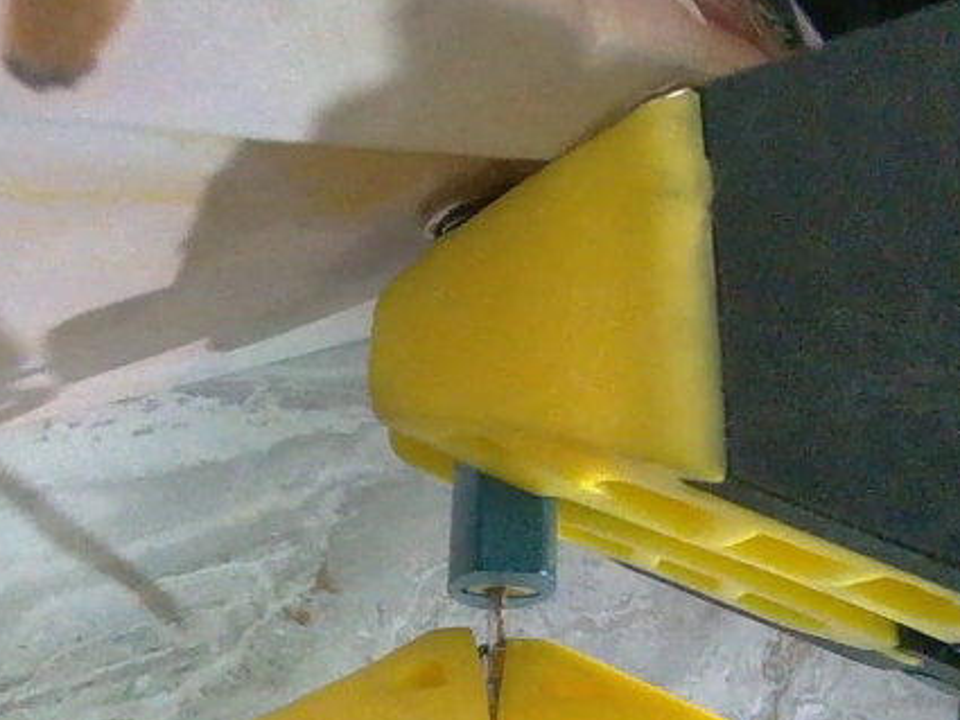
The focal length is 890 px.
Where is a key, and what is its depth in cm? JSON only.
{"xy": [489, 682], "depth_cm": 7.9}
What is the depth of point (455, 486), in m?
0.10
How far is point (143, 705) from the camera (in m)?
0.11
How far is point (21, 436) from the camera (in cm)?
10.9
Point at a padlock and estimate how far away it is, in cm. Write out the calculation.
Pixel: (500, 540)
Opposite edges: (450, 536), (556, 541)
Span in the image = √((556 - 450)² + (541 - 536)²) = 106 px
True span ≈ 1.1 cm
Distance from the camera = focal length · true span / span in the image = 890 · 1.1 / 106 = 9.2 cm
